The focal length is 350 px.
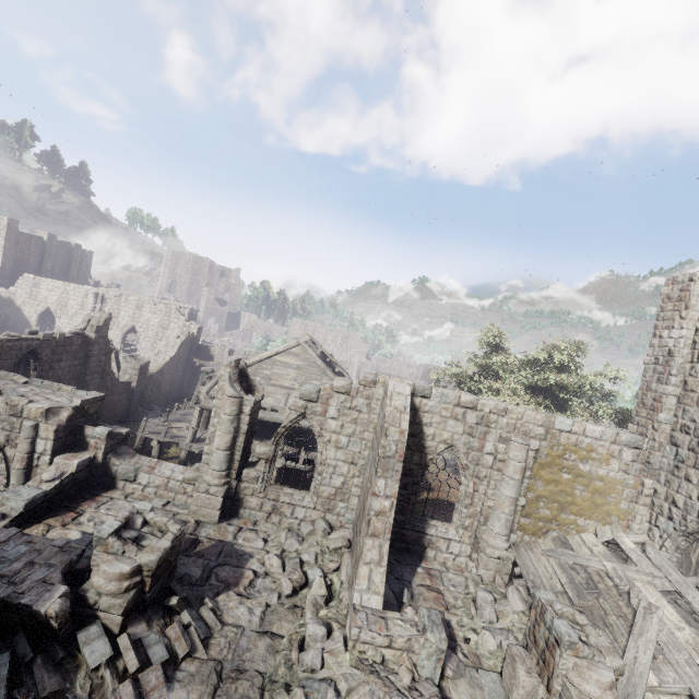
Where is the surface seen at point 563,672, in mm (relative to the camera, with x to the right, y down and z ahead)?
(4465, 6749, 7309)

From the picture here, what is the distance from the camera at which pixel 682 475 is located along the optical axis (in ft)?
37.3

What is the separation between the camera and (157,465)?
1288cm

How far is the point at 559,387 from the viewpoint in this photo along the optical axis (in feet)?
64.6

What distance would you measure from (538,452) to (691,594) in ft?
16.5

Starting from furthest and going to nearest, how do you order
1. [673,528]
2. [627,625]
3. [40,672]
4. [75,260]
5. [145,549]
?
[75,260] > [673,528] > [627,625] > [145,549] > [40,672]

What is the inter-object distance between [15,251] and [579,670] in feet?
169

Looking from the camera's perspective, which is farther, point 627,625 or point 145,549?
point 627,625

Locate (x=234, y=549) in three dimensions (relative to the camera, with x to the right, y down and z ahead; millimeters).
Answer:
(-3539, 6155, 10734)

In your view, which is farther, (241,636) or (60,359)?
(60,359)

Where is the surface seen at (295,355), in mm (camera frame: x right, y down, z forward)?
(-3224, 358, 20844)

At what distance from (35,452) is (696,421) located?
843 inches

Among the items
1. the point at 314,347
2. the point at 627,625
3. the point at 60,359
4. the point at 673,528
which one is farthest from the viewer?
the point at 314,347

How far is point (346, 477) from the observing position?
12.5 meters

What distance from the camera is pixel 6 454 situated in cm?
1133

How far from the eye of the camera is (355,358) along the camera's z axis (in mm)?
62750

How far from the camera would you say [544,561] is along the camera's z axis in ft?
37.8

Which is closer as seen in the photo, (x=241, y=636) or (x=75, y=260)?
(x=241, y=636)

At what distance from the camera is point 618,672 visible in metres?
7.27

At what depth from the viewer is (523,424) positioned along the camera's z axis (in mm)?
12359

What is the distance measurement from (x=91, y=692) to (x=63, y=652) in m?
0.84

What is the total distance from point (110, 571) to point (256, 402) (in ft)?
20.7

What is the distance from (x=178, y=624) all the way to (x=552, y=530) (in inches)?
474
